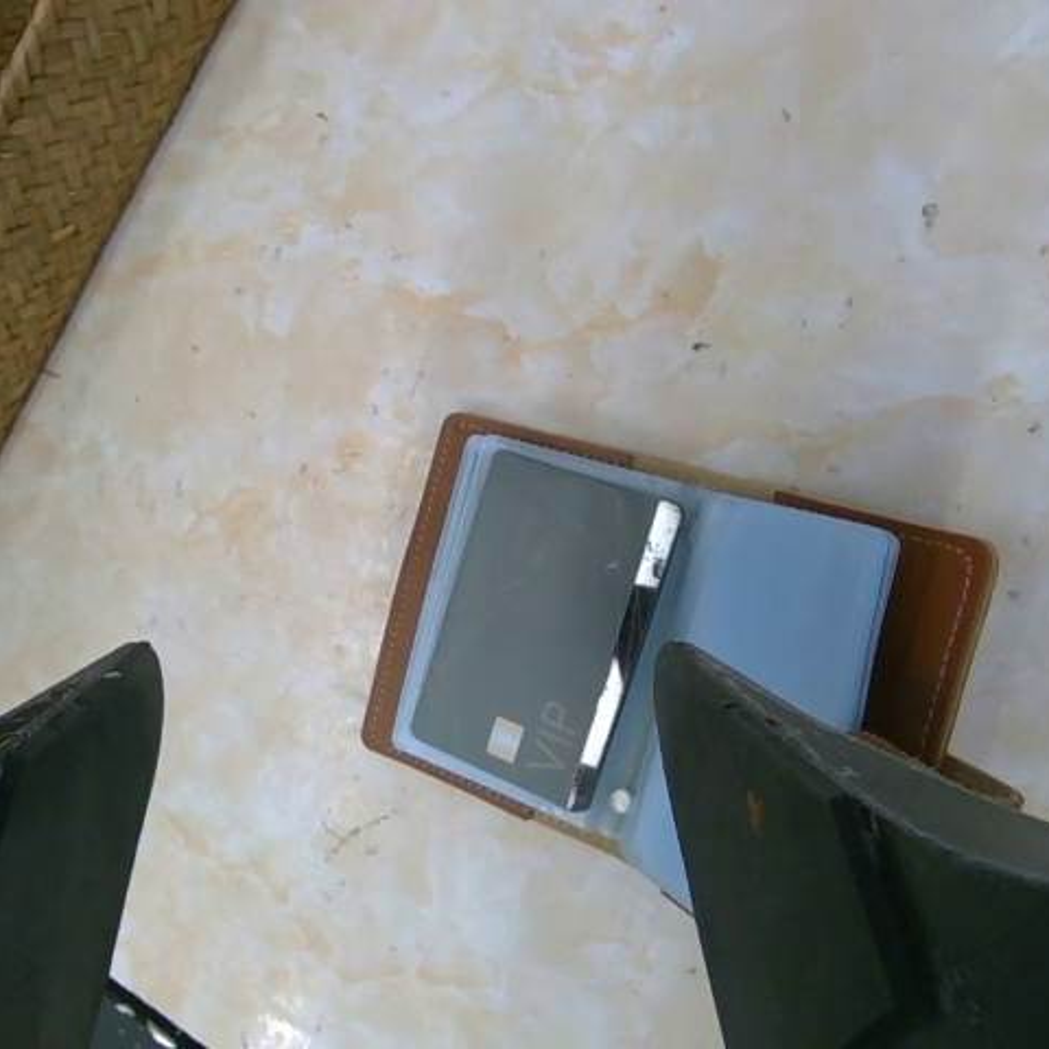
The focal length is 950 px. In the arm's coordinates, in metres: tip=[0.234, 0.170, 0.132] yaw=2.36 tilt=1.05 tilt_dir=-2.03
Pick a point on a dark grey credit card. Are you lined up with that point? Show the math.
Dark grey credit card: pixel (525, 639)
Going straight down, the gripper lands at: (617, 647)
Offset right in the image ~ -0.025 m
Offset up in the image ~ 0.002 m
Image right, in the arm's axes = (cos(yaw), sin(yaw)) = (cos(2.36), sin(2.36)) = (-0.710, 0.704)
Image up, in the arm's axes = (-sin(yaw), cos(yaw)) = (-0.704, -0.710)
Move = offset right * image right + offset up * image up = -0.025 * (-0.710, 0.704) + 0.002 * (-0.704, -0.710) = (0.016, -0.019) m
New position = tip + move = (0.234, 0.170) + (0.016, -0.019) = (0.250, 0.151) m
Length of the move = sqrt(0.016**2 + (-0.019)**2) = 0.025 m
Lined up (within 0.02 m)? 0.025 >= 0.02, so no
